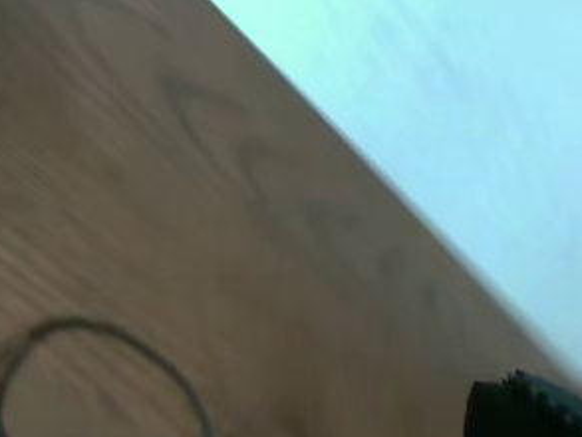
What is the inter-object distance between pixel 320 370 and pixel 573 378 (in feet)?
2.147

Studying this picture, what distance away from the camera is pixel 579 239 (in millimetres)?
785

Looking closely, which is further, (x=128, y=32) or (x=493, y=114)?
(x=493, y=114)

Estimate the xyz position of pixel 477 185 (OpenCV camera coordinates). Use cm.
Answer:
(19.5, -3.7, 73.2)

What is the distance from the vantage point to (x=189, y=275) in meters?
0.504

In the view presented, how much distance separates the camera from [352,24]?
558 mm

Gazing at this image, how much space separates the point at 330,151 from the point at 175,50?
0.709 feet

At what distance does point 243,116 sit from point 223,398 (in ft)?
0.791

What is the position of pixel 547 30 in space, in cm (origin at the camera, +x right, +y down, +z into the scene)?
(19.5, -14.7, 53.2)

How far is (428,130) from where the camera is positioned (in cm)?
66.2

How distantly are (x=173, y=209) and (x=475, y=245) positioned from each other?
0.469m

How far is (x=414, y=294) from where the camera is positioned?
76.7cm

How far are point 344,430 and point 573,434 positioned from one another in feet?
1.902

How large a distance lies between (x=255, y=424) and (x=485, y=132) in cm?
34.7

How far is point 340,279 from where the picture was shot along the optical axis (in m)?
0.660

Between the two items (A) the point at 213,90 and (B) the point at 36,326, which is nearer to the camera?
(B) the point at 36,326

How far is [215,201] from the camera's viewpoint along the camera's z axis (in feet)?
1.758

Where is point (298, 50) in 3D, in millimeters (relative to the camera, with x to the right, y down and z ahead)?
(5, -155, 596)

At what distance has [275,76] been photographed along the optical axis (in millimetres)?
619

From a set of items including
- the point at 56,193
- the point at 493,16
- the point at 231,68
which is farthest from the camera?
the point at 231,68

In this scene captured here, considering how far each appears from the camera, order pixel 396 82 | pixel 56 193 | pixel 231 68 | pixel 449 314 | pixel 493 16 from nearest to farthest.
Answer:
pixel 56 193, pixel 493 16, pixel 231 68, pixel 396 82, pixel 449 314

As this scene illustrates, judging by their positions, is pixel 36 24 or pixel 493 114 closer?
pixel 36 24

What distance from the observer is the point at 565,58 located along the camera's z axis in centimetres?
55.4
